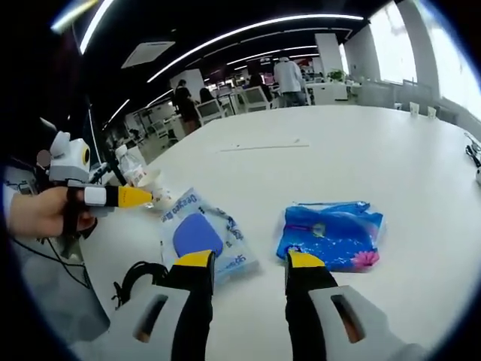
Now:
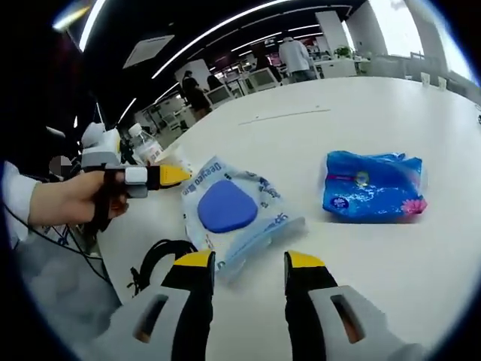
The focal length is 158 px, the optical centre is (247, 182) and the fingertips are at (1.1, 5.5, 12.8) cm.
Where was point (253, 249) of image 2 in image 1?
[214, 283]
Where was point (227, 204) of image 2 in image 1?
[198, 238]
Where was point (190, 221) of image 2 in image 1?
[166, 248]
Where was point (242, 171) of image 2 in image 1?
[214, 207]
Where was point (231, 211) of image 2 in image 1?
[200, 246]
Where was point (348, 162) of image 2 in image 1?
[306, 215]
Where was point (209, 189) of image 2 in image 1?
[184, 219]
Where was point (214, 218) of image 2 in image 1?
[186, 249]
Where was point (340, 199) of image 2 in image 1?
[294, 247]
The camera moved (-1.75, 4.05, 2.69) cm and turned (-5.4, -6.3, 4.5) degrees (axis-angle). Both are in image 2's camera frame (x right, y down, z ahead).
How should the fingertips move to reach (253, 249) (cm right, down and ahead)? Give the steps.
Match in image 1: (214, 283)
Lens distortion: too large to triangulate
Estimated depth ≈ 14.1 cm
Right of the camera ≈ 0.5 cm
Down from the camera ≈ 6.4 cm
From the fingertips = (right, down, depth) − fingertips = (0.5, 6.4, 14.1) − (1.1, 5.5, 12.8) = (-0.6, 0.9, 1.3) cm
Between the fingers? maybe
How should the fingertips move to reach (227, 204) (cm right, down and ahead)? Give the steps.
Match in image 1: (198, 238)
Lens distortion: too large to triangulate
Estimated depth ≈ 21.5 cm
Right of the camera = (x − centre x) × depth / focal length = (227 − 247) × 21.5 / 158 = -2.7 cm
Down from the camera = (y − centre y) × depth / focal length = (204 − 182) × 21.5 / 158 = 3.0 cm
From the fingertips = (right, down, depth) − fingertips = (-2.7, 3.0, 21.5) − (1.1, 5.5, 12.8) = (-3.8, -2.5, 8.7) cm
Between the fingers? no
